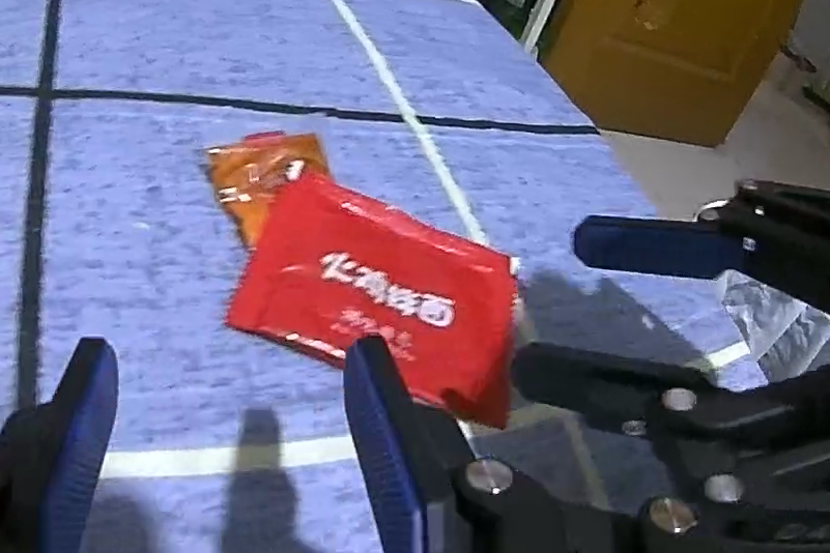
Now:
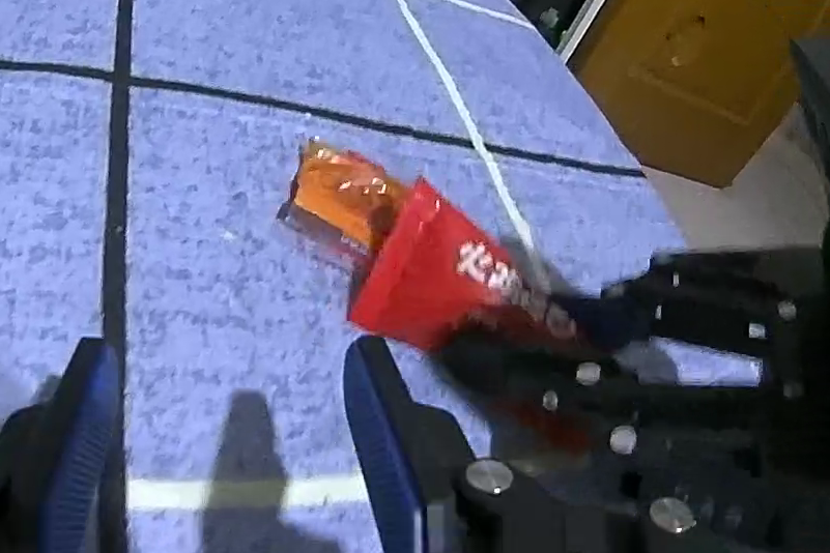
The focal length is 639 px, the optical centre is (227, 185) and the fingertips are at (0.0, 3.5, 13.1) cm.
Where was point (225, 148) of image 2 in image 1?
[142, 146]
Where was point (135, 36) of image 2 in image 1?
[59, 54]
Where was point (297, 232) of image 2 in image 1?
[213, 217]
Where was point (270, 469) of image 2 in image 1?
[179, 439]
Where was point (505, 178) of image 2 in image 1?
[438, 147]
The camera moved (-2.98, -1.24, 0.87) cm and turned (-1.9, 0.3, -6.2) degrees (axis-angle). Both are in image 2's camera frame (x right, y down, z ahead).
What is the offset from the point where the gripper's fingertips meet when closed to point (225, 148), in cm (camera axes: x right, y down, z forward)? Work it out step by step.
Match in image 1: (142, 146)
Lens distortion: small
Without the rotation = (142, 146) rotated by (1.9, -0.3, 6.2) degrees = (144, 116)
Parallax in x = 144 - 225 = -81 px
Pixels from centre = 144 - 227 = -83 px
Depth = (focal length × move right - pixels from centre × move ahead) / parallax = (639 × (-2.98) - (-83) × 0.87) / (-81) = (-1904.22 - (-72.21)) / (-81) = -1832.01 / (-81) = 22.6 cm
Right of the camera = (x - centre x) × depth / focal length = (225 - 227) × 22.6 / 639 = -0.1 cm
Down from the camera = (y - centre y) × depth / focal length = (148 - 185) × 22.6 / 639 = -1.3 cm
From the fingertips = (right, down, depth) - fingertips = (-0.1, -1.3, 22.6) - (0.0, 3.5, 13.1) = (-0.1, -4.8, 9.5) cm
Is that point where the fingertips would close? no
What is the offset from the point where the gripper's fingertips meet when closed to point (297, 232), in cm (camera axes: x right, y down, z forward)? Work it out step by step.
Match in image 1: (213, 217)
Lens distortion: small
Without the rotation = (213, 217) rotated by (1.9, -0.3, 6.2) degrees = (207, 194)
Parallax in x = 207 - 297 = -90 px
Pixels from centre = 207 - 227 = -20 px
Depth = (focal length × move right - pixels from centre × move ahead) / parallax = (639 × (-2.98) - (-20) × 0.87) / (-90) = (-1904.22 - (-17.4)) / (-90) = -1886.82 / (-90) = 21.0 cm
Right of the camera = (x - centre x) × depth / focal length = (297 - 227) × 21.0 / 639 = 2.3 cm
Down from the camera = (y - centre y) × depth / focal length = (232 - 185) × 21.0 / 639 = 1.5 cm
From the fingertips = (right, down, depth) - fingertips = (2.3, 1.5, 21.0) - (0.0, 3.5, 13.1) = (2.3, -2.0, 7.9) cm
Is that point where the fingertips would close? no
